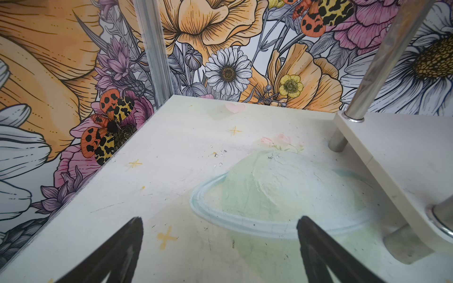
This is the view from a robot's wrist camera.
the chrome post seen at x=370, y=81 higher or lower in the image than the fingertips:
Higher.
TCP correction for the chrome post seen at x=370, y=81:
Right by 20.4 centimeters, then up by 5.3 centimeters.
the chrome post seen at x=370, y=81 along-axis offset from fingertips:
16.3 centimeters.
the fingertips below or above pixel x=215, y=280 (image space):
Above.
